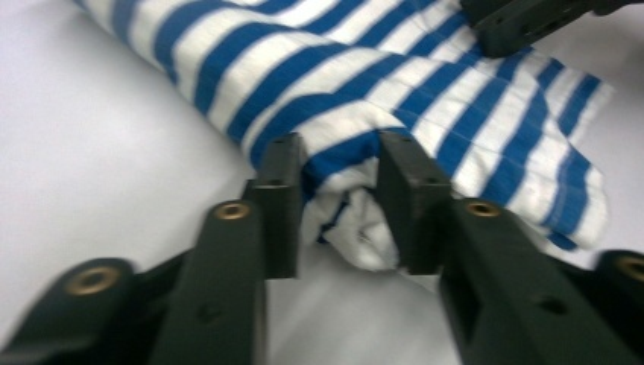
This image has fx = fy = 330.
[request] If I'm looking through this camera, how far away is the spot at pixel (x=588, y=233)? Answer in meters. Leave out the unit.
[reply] 0.099
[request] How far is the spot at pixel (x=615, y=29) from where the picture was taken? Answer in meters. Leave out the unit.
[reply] 0.202
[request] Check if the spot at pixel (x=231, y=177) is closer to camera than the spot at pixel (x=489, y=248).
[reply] No.
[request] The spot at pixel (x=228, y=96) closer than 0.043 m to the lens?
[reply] No.
